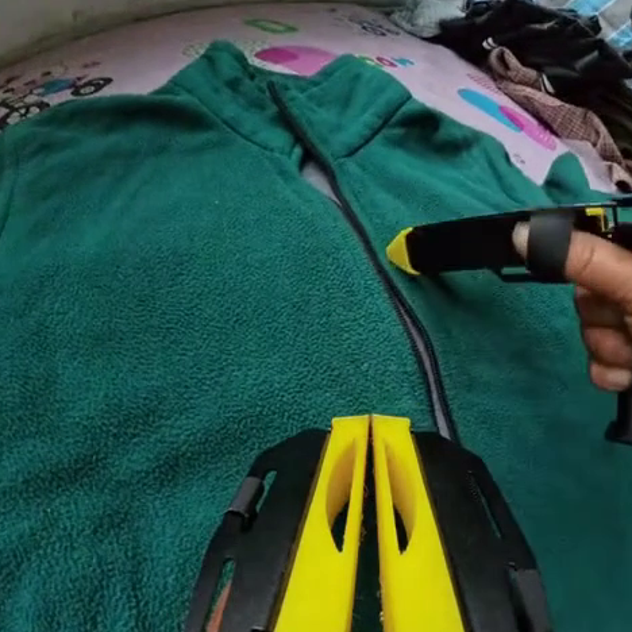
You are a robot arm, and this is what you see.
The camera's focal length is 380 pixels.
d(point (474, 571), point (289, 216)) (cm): 21.2
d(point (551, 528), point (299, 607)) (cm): 18.1
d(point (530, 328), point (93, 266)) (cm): 27.5
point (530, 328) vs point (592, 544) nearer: point (592, 544)
